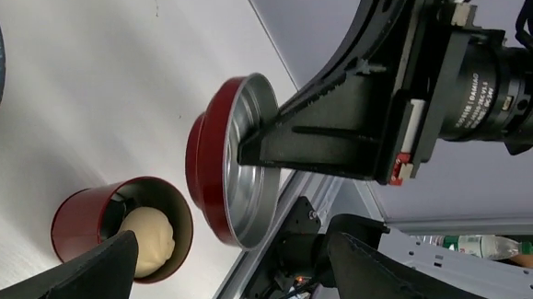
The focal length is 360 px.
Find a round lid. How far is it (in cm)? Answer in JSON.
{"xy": [235, 196], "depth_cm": 20.5}
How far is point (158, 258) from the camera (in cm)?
28.8
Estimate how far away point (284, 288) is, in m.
0.526
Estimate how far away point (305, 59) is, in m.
0.649
